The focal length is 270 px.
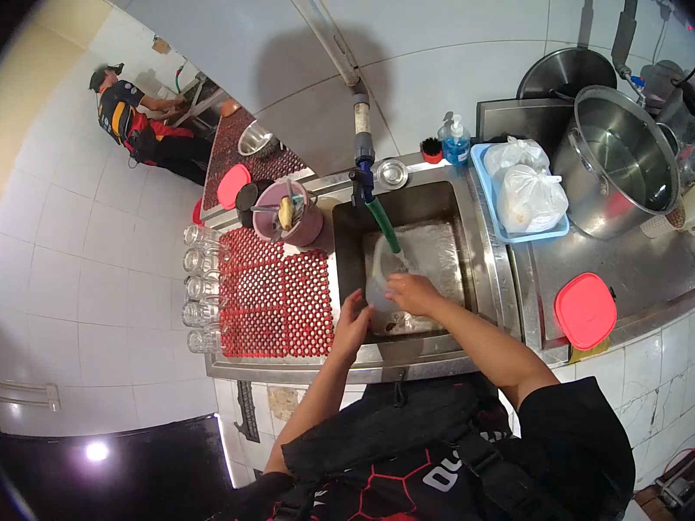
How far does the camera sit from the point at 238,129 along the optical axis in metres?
1.065

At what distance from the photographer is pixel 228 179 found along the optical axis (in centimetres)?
96.9

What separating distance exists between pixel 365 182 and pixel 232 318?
0.676m

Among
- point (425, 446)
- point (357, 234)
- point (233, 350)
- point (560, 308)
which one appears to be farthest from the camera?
point (357, 234)

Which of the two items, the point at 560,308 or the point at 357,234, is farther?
the point at 357,234

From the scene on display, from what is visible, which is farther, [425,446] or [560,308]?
[560,308]

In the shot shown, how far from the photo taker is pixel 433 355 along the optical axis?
58.7 cm

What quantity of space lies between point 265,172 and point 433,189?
0.615 meters

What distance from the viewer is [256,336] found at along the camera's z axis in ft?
2.566

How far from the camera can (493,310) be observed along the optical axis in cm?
55.9

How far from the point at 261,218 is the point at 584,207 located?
838 mm

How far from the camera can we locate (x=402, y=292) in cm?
56.6

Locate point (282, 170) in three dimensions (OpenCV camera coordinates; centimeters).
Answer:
(-22.8, -31.4, 87.7)

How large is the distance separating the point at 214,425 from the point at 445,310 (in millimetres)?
2201

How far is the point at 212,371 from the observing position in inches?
31.77

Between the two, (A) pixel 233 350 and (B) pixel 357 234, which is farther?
(B) pixel 357 234

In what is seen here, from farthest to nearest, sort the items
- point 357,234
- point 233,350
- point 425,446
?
point 357,234 > point 233,350 > point 425,446

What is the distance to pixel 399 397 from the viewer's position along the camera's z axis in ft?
0.891

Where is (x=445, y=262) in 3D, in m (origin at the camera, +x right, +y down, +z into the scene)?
(0.337, 0.005, 0.878)

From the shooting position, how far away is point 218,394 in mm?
1923

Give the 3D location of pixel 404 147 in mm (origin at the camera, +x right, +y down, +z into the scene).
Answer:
(156, -318, 690)

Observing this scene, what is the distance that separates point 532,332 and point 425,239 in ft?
1.681

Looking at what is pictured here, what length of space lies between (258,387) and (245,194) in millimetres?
1520
